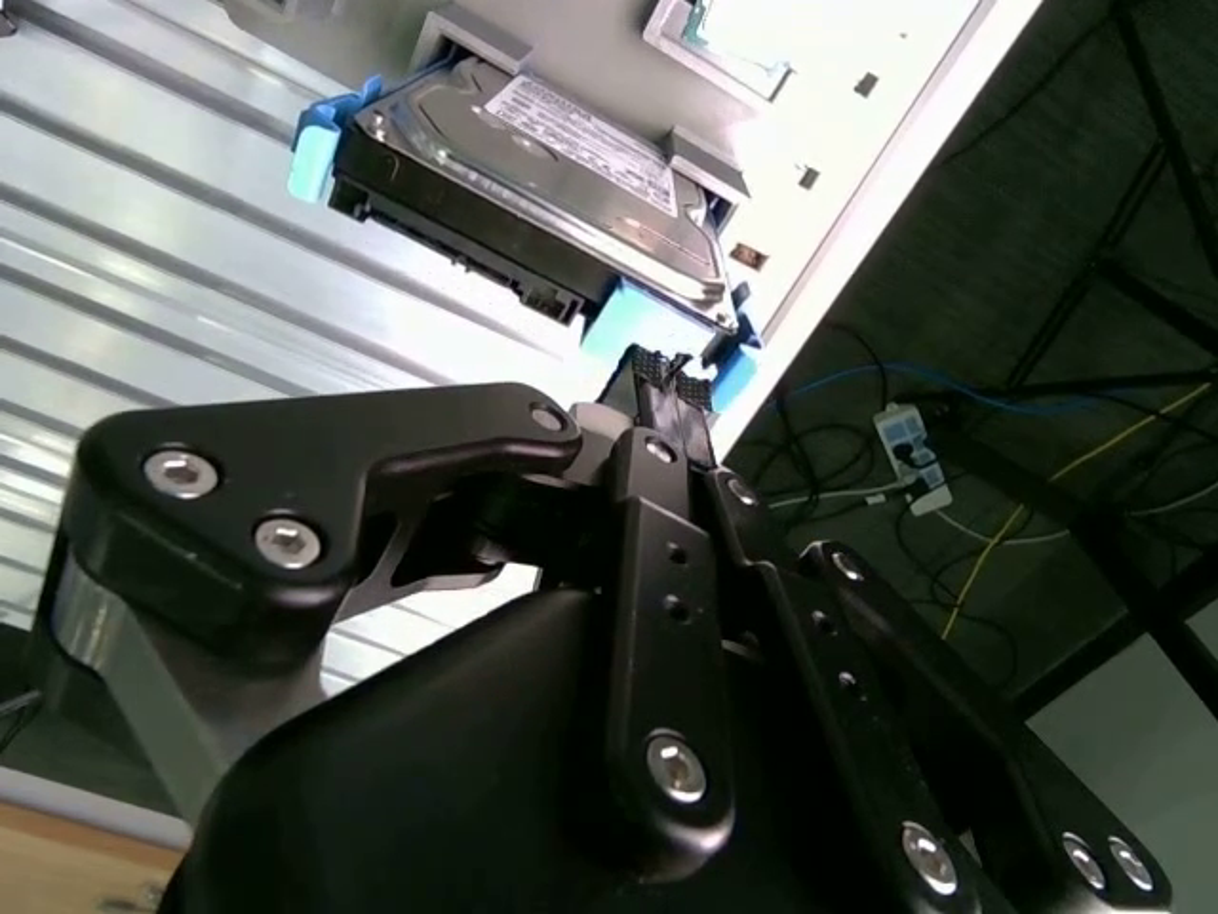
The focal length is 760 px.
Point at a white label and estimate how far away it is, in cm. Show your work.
Pixel: (530, 105)
Edge pixels: (503, 91), (674, 190)
Apparent span = sqrt((674 - 503)^2 + (190 - 91)^2) = 198 px
Physical span: about 6.1 cm
Depth = focal length * physical span / apparent span = 760 * 6.1 / 198 = 23.4 cm
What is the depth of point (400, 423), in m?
0.10
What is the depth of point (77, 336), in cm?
36.0
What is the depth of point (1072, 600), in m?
1.45
